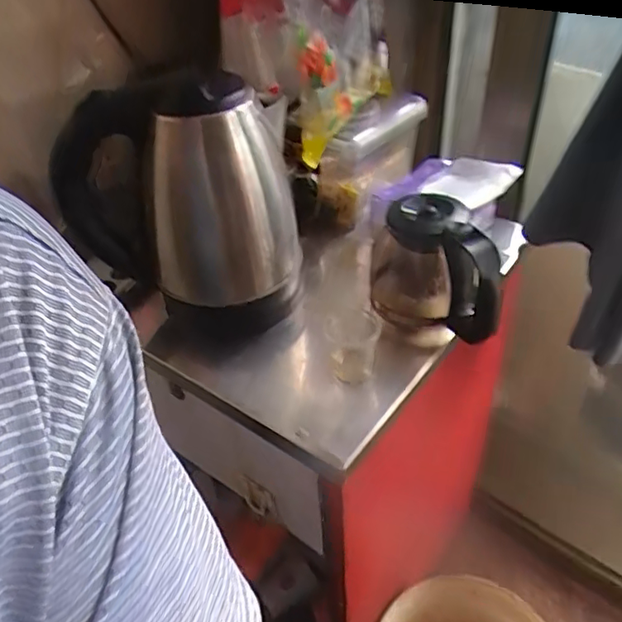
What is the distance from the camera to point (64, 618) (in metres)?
0.194

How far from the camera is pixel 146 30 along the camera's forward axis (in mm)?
609

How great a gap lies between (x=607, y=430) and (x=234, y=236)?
1025 millimetres

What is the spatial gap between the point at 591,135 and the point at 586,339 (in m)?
0.192

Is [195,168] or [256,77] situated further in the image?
[256,77]

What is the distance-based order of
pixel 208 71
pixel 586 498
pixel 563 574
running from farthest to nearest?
1. pixel 586 498
2. pixel 563 574
3. pixel 208 71

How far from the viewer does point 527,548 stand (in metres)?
1.115

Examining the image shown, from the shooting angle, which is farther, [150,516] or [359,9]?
[359,9]

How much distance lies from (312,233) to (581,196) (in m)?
0.330

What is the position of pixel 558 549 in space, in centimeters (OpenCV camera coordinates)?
(47.3, 45.6, 110.2)

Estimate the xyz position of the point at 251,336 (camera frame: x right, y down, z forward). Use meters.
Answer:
(-0.061, 0.026, 0.596)

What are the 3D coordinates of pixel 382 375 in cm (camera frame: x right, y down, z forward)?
(7.6, 6.9, 61.5)

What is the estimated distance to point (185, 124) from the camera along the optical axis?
1.655 feet

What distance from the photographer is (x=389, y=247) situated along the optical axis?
0.666m

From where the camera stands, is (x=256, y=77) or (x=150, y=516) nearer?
(x=150, y=516)

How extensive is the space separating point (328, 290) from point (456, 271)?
210mm

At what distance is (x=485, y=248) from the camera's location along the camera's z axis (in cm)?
50.3

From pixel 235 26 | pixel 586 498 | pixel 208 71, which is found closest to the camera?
pixel 208 71

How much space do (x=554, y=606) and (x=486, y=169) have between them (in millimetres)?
847

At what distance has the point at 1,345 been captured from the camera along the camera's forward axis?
185 millimetres

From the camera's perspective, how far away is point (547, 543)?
43.69 inches

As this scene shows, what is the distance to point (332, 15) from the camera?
70.2 centimetres

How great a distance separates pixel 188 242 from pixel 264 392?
0.527 ft
